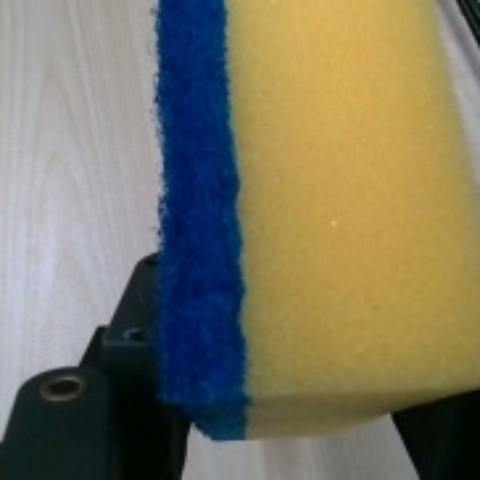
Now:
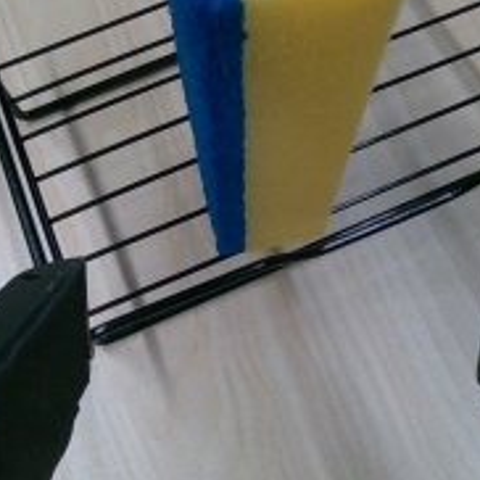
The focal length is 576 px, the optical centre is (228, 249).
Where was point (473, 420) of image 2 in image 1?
out of view
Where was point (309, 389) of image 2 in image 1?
out of view
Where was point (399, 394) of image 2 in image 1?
out of view
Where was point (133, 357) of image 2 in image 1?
out of view
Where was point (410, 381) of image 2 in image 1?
out of view
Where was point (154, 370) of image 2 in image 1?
out of view
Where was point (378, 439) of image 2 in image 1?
out of view
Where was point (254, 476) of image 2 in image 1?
out of view
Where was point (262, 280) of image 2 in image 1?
out of view
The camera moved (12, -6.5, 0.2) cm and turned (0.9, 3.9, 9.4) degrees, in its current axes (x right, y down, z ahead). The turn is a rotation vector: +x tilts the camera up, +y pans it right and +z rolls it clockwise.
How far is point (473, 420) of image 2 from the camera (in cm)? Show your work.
In image 1: out of view, so can't triangulate
Estimated depth ≈ 19.1 cm
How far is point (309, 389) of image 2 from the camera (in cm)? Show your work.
In image 1: out of view, so can't triangulate
Estimated depth ≈ 19.9 cm
